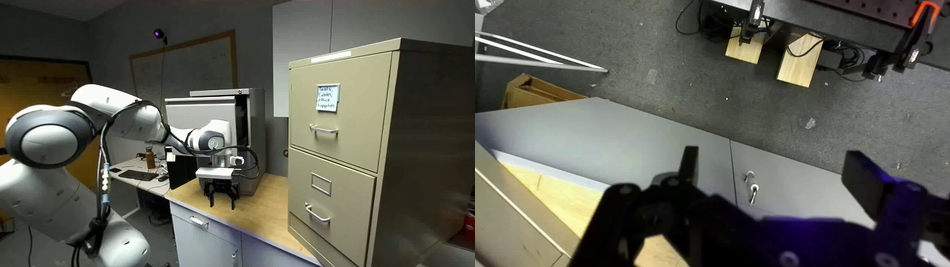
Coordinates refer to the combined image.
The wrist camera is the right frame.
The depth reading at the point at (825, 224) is 9.5 centimeters.
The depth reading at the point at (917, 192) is 11.2 centimeters.
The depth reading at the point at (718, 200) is 9.8 centimeters.
